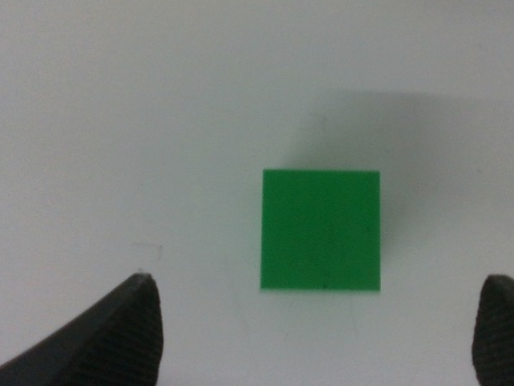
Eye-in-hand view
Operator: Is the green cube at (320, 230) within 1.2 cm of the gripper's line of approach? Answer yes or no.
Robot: No
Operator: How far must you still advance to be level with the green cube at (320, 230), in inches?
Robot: Still 3.7 in.
